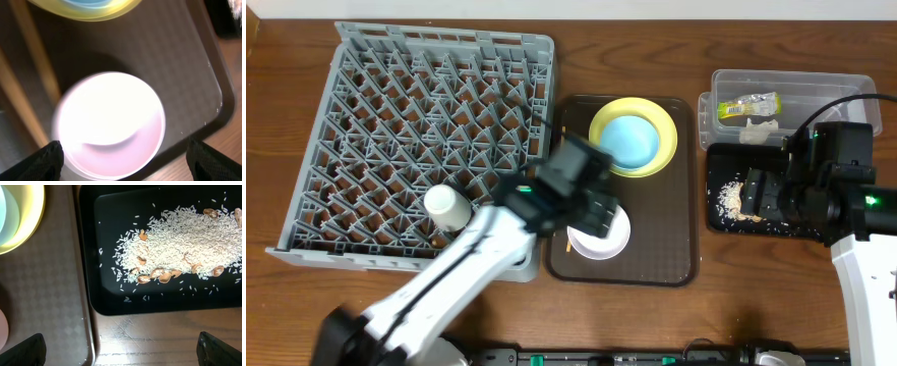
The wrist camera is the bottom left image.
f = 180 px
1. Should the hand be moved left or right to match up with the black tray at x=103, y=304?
left
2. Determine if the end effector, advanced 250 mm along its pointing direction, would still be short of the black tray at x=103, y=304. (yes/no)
no
